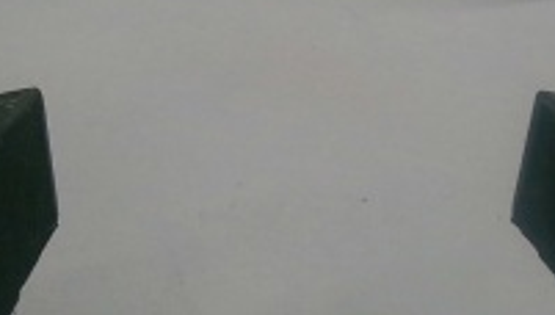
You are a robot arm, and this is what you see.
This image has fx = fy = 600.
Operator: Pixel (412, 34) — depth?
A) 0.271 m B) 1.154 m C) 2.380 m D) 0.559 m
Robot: A
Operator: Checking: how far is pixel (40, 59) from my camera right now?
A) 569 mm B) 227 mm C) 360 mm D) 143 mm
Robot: B
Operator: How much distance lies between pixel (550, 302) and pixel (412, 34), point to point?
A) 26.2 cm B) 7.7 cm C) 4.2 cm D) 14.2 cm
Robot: D
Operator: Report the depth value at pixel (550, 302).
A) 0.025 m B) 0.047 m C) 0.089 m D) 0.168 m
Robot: D
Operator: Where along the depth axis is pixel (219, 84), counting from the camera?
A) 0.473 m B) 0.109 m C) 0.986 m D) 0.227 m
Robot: D
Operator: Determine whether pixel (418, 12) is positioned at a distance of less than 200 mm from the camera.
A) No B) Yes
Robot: A
